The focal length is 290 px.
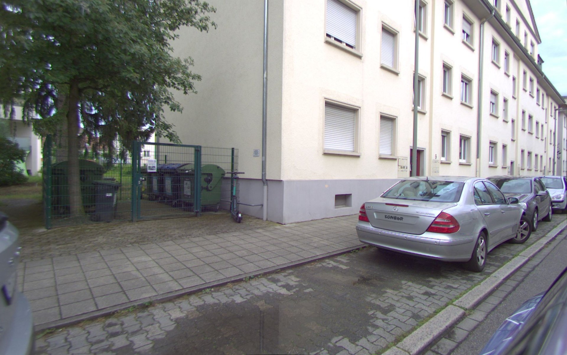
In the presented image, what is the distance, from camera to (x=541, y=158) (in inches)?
1135

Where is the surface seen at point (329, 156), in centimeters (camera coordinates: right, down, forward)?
(144, -51, 857)

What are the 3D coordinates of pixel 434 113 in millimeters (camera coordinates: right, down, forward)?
(6896, -2600, 13052)

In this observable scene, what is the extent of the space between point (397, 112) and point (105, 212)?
9.92 meters

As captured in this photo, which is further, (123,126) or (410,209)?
(123,126)

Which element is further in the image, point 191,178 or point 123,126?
point 123,126

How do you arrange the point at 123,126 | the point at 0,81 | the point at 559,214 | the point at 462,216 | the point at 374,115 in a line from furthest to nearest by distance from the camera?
1. the point at 123,126
2. the point at 559,214
3. the point at 374,115
4. the point at 0,81
5. the point at 462,216

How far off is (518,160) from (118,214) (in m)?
27.1

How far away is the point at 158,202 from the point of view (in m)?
10.9

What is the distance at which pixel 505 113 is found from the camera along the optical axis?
771 inches

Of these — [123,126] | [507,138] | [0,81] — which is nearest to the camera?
[0,81]

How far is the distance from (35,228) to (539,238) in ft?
36.7

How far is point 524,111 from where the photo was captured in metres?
23.0

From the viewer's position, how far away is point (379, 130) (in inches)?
403

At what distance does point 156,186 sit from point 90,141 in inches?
452

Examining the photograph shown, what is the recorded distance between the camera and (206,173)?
8.65 m

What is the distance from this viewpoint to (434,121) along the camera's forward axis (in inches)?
517

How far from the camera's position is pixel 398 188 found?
221 inches

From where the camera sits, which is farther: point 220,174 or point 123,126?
point 123,126

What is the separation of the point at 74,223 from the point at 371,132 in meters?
8.68

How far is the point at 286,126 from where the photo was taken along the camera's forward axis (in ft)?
24.6

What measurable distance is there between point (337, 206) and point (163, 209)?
17.9 feet

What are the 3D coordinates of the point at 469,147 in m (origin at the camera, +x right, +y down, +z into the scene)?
(10.61, -1.45, 16.41)
